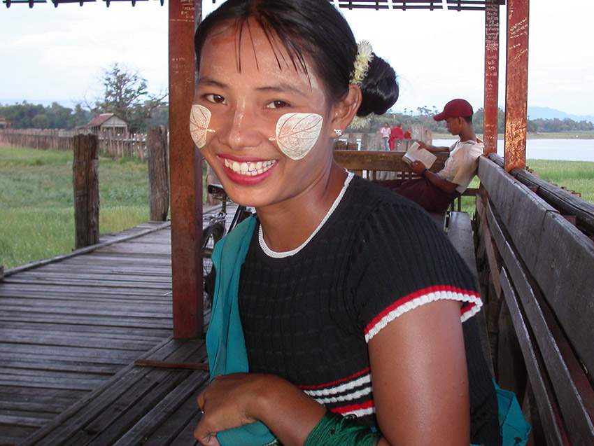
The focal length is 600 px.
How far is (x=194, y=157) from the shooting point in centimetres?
380

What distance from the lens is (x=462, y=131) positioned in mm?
6214

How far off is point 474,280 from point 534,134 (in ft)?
11.7

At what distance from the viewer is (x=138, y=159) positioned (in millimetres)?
24789

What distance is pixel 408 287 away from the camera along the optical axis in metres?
1.07

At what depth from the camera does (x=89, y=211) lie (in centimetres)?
760

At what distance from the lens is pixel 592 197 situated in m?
2.93

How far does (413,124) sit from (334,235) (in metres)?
16.5

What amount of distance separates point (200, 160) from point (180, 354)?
4.08 ft

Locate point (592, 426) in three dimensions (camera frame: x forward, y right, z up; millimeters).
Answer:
(987, 495, -340)

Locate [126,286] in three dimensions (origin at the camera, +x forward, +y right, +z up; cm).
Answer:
(581, -164, -61)

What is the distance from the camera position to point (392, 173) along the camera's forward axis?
12331 mm

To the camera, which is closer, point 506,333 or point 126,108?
point 506,333

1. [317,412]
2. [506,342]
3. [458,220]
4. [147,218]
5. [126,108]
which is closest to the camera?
[317,412]

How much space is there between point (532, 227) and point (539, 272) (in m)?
0.30

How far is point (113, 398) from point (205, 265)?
9.71ft

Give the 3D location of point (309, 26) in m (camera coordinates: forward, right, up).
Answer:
(1.26, 0.03, 0.42)

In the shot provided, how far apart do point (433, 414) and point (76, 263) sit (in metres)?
6.31

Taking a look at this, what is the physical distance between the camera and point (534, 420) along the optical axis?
2.12 m

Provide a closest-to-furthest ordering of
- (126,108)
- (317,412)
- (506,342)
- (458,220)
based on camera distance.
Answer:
1. (317,412)
2. (506,342)
3. (458,220)
4. (126,108)

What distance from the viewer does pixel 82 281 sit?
5959 mm

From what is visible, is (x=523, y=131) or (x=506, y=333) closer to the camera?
(x=506, y=333)

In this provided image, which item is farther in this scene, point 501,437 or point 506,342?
point 506,342
